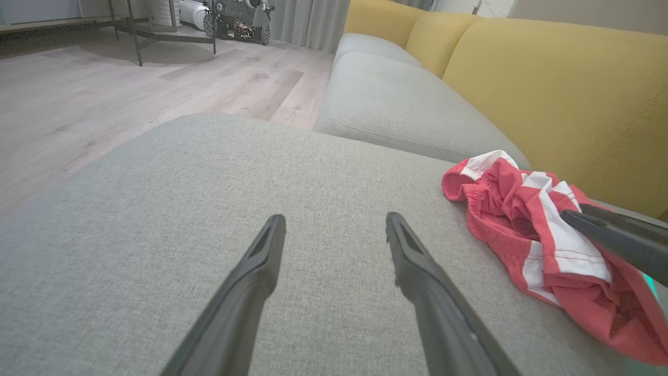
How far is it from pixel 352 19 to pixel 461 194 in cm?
280.2

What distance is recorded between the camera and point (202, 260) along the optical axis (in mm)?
190

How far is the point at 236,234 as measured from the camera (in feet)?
0.701

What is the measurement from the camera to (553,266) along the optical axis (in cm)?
18.7

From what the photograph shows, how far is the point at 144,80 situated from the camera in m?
1.374

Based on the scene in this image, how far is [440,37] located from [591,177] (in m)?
1.389

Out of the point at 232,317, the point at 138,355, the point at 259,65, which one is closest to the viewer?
the point at 232,317

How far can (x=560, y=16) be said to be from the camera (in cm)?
108.6

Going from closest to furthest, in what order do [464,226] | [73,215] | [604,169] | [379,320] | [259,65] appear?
[379,320], [73,215], [464,226], [604,169], [259,65]

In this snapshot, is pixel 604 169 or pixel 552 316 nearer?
pixel 552 316

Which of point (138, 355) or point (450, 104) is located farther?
point (450, 104)

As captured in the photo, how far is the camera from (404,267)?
0.270ft

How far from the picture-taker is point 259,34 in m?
2.771

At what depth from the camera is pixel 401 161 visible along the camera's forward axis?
1.272 feet

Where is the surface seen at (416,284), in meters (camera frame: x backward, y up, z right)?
(-0.077, -0.026, 0.025)

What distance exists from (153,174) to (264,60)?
92.22 inches

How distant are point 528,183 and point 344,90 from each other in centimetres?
59.4

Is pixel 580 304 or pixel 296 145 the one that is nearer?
pixel 580 304

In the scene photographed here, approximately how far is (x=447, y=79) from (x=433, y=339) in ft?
5.203

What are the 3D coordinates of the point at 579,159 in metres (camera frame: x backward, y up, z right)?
(-0.570, 0.094, 0.568)

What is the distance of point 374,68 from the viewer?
1011 mm

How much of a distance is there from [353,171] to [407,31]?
2.645 meters

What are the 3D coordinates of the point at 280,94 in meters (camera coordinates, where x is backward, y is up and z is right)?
(-1.620, 0.667, -0.342)
